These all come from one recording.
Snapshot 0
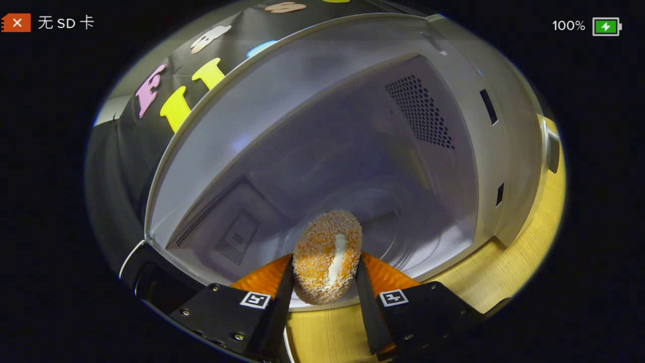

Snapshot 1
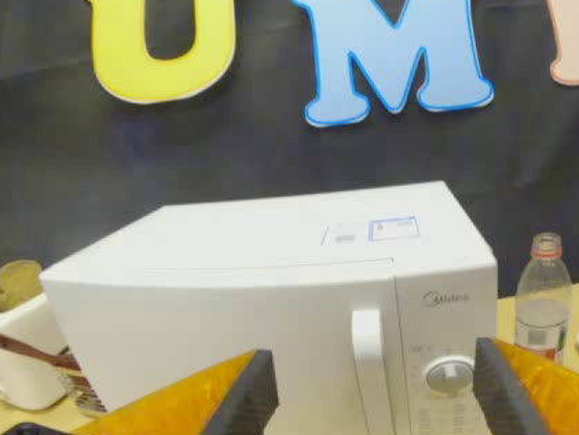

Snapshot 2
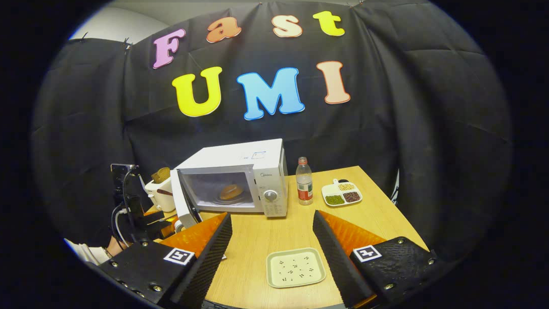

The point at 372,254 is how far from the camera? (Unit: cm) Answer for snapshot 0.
16.8
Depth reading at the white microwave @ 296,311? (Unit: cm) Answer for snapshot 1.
35.2
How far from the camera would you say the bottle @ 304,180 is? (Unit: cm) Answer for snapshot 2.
56.1
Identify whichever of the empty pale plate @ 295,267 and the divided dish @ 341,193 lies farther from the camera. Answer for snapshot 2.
divided dish
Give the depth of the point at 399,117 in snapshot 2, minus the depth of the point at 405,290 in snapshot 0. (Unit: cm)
57.0
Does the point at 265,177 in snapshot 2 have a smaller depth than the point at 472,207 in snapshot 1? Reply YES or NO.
YES.
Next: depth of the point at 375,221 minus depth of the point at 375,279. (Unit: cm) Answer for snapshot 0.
12.1
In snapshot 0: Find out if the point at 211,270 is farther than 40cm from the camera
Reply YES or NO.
NO.
